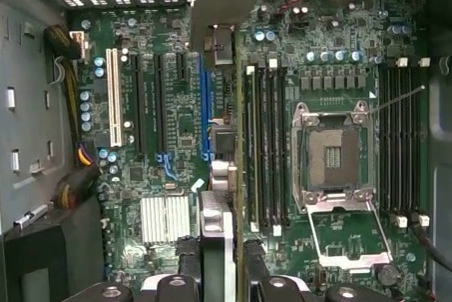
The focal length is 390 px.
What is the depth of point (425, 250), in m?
0.34
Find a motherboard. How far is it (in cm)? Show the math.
Position in the image: (331, 79)
Endpoints: (84, 139), (425, 139)
Size in pixels = 425 - 84 = 341 px
Real size ≈ 31.6 cm
Distance = focal length * real size / size in pixels = 390 * 31.6 / 341 = 36.1 cm
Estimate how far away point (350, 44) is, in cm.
35.8
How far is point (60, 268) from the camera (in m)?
0.25
